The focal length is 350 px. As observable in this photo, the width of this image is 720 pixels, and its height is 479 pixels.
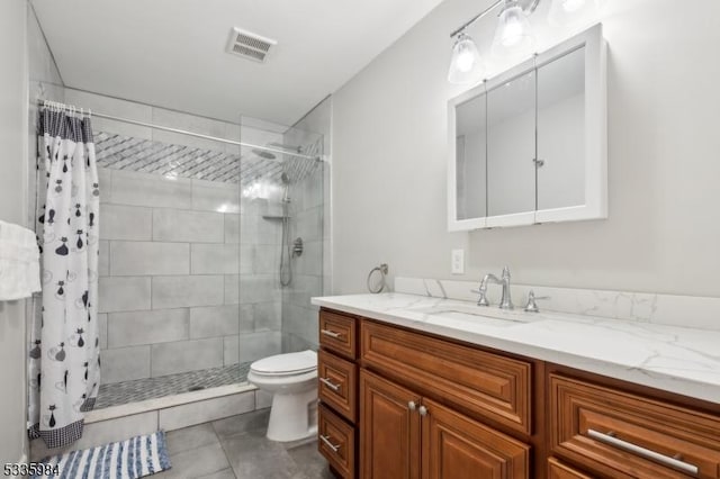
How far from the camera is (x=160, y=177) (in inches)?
122

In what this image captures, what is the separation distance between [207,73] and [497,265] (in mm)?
2368

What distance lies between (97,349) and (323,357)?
5.47ft

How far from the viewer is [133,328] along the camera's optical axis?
2943mm

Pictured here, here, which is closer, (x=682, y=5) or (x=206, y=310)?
(x=682, y=5)

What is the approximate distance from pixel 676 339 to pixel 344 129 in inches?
90.2

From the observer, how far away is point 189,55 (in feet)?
7.66

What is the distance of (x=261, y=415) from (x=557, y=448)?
2198mm

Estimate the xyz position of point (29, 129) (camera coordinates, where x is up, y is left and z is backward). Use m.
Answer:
(0.58, 1.74, -1.87)

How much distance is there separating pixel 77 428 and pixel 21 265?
120 cm

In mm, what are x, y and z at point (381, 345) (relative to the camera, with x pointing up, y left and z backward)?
(-415, -86, -1386)

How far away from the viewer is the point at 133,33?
2.11 metres

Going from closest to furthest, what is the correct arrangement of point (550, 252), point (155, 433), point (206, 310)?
point (550, 252) < point (155, 433) < point (206, 310)

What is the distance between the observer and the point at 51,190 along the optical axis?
2062 mm

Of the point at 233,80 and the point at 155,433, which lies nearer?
the point at 155,433

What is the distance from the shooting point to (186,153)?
323 centimetres

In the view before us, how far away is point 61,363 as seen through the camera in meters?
2.00

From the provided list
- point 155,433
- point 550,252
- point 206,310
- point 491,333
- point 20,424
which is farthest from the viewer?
point 206,310

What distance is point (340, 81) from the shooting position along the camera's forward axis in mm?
2680

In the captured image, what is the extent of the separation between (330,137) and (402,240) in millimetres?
1228

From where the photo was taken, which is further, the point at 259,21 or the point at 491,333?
the point at 259,21

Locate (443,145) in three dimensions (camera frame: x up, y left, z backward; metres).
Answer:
(0.48, -0.43, -1.83)

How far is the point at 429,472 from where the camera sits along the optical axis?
1.15 meters
